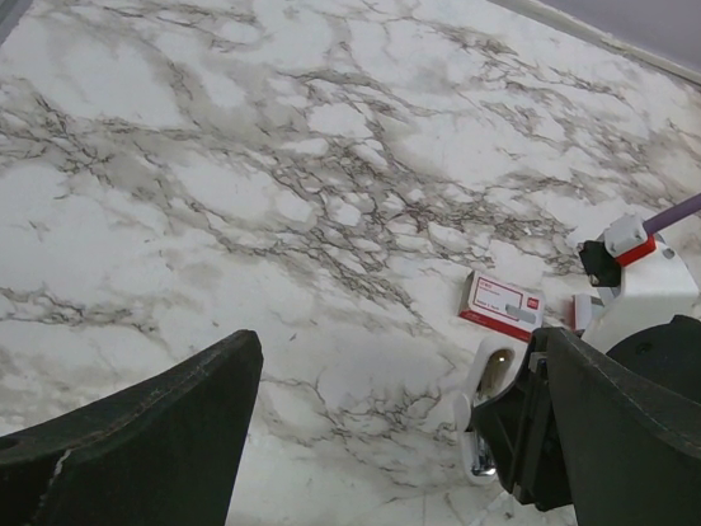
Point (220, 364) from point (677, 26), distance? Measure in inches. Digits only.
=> 29.9
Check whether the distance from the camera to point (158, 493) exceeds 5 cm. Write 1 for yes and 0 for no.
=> 1
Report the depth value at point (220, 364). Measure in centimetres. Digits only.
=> 12.4
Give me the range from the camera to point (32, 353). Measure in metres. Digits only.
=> 0.377
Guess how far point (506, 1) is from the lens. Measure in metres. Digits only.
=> 0.644
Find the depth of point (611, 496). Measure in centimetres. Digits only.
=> 9.4
